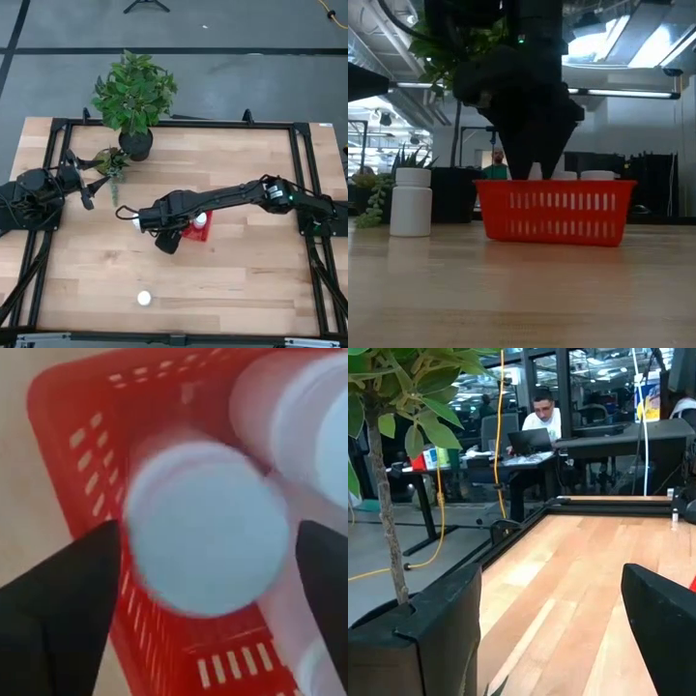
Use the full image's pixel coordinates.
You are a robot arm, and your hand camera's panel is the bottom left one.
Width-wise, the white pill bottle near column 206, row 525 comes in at 4 centimetres.
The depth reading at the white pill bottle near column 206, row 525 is 9 centimetres.
